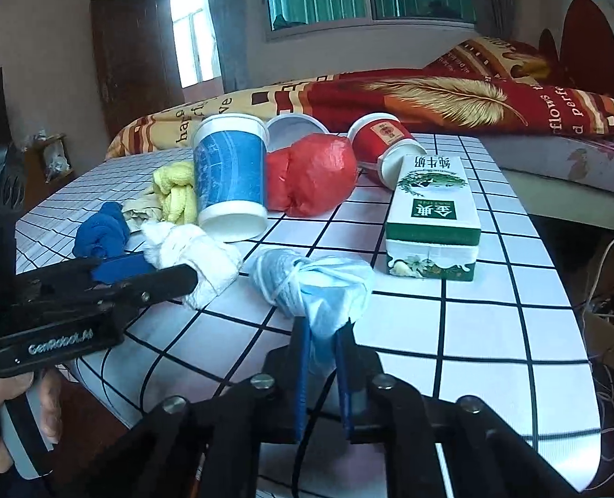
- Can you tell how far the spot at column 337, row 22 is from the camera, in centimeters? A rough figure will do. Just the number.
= 158
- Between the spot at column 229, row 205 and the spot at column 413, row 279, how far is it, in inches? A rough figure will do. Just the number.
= 5
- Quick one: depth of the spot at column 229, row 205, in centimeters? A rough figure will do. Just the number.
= 19
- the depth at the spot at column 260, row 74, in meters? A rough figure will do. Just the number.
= 1.96
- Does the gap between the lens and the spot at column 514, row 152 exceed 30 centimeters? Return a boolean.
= True
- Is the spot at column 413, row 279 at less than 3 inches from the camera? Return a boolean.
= False
